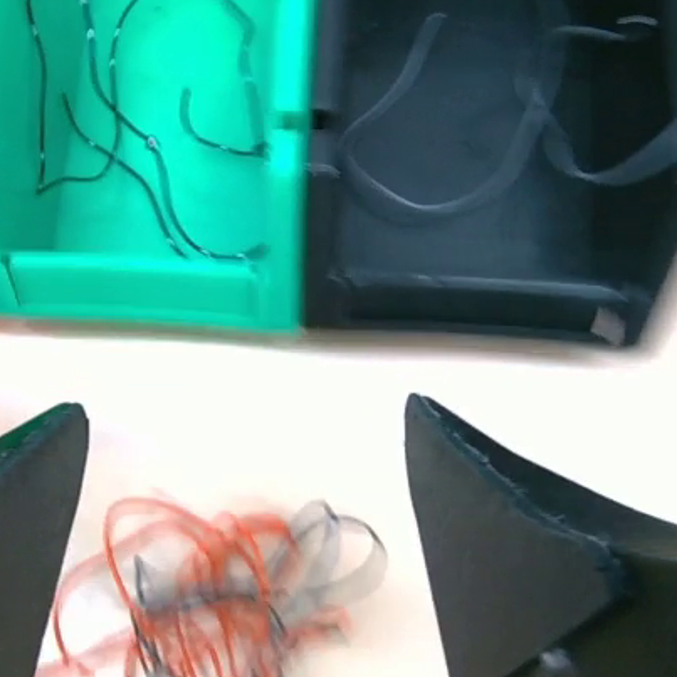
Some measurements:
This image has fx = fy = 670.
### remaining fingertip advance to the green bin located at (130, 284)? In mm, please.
85

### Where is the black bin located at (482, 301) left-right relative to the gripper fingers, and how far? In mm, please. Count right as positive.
+79

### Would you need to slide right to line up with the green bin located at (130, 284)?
No.

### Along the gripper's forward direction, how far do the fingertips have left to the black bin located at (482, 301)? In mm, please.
70

